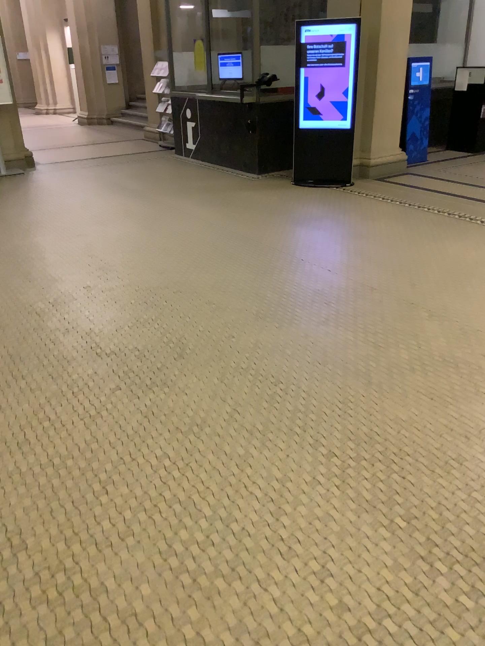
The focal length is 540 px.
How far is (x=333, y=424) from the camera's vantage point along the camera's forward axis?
235cm

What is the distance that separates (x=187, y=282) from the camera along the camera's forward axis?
3885 mm

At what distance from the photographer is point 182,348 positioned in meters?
3.01

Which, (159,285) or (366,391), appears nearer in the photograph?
(366,391)

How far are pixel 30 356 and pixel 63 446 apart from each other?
2.92 ft

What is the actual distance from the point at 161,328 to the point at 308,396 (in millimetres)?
1099

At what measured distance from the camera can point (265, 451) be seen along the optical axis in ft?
7.20

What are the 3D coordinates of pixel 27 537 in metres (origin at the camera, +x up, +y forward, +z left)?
(-0.76, 1.83, 0.73)

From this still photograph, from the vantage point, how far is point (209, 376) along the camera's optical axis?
2.74m

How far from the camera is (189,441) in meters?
2.27

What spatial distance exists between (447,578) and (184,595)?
0.80 m

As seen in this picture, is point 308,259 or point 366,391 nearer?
point 366,391

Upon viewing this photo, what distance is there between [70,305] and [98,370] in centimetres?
94

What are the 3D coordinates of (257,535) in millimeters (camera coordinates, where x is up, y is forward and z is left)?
(-737, 1800, -55)

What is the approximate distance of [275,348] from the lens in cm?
299

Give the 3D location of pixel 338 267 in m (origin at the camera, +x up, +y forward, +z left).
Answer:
(0.37, 4.11, -0.74)

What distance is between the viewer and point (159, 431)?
2.33m

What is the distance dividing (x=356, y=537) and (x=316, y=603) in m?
0.29

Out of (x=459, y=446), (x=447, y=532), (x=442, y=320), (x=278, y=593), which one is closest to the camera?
(x=278, y=593)

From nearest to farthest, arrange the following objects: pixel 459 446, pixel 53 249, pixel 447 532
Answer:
1. pixel 447 532
2. pixel 459 446
3. pixel 53 249

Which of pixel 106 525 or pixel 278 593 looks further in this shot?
pixel 106 525

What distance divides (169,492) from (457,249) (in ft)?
11.2

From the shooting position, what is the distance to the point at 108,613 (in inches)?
61.4
